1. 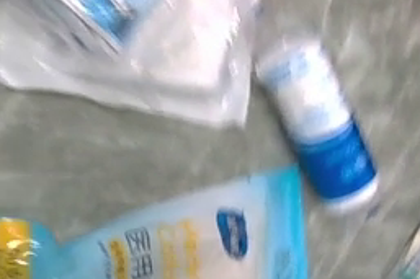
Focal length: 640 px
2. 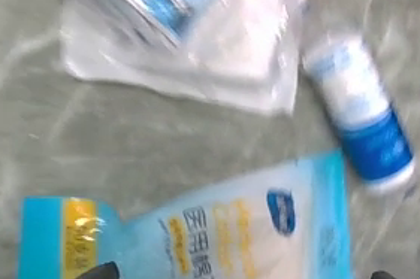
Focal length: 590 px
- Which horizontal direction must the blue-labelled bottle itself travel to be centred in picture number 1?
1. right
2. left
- 2.
